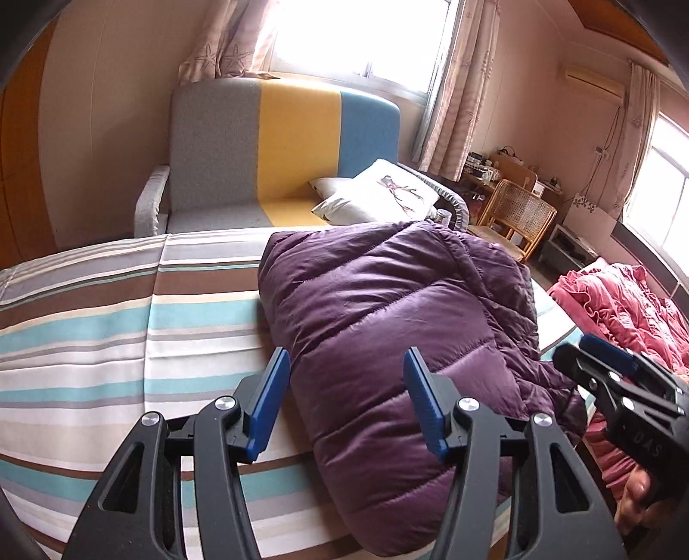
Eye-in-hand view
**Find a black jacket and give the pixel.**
I can't tell, because I don't see any black jacket.

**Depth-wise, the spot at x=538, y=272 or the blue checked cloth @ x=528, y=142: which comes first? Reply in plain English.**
I can't find the blue checked cloth in this picture.

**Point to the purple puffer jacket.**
x=387, y=327

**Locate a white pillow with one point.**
x=378, y=198

